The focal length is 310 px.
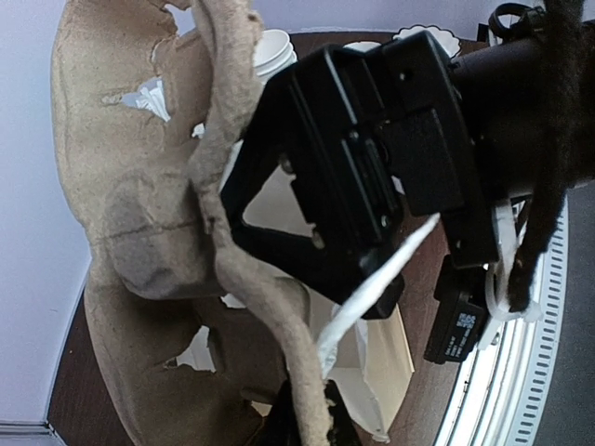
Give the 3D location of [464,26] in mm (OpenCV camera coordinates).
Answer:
(381, -494, 573)

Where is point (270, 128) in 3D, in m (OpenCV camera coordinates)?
(-0.009, -0.026, 0.075)

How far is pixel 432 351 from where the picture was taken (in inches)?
5.29

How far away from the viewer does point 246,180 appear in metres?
0.094

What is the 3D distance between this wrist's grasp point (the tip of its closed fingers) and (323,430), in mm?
35

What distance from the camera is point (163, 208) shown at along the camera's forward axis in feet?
0.253

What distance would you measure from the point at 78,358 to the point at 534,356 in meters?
0.787

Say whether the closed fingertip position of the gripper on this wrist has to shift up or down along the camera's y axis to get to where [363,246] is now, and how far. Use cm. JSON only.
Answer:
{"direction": "up", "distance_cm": 5.0}

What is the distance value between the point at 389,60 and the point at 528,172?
49 mm

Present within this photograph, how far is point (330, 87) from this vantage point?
0.064 metres

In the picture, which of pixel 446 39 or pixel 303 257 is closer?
pixel 303 257

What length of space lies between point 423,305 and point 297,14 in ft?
2.539

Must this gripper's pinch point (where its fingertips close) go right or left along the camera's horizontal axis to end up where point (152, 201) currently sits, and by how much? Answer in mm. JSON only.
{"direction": "left", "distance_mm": 42}

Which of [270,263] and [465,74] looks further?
[270,263]

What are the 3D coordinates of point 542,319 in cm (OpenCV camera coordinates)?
(30.4, 11.1, 31.1)

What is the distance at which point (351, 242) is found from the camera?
72mm

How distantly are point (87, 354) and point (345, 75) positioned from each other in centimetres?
67.5

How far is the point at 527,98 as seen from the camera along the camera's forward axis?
0.217ft

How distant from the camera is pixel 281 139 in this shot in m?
0.074

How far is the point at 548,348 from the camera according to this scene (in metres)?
0.294

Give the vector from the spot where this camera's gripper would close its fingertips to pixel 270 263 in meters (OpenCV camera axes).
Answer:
(-0.013, -0.042, 0.012)

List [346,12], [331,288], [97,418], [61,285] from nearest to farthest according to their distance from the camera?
[331,288]
[97,418]
[61,285]
[346,12]

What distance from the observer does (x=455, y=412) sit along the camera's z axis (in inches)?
12.02

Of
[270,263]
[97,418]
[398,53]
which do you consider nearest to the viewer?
[398,53]

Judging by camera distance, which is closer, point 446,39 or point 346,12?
point 446,39

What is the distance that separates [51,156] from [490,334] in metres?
0.709

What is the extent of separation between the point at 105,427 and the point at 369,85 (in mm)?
652
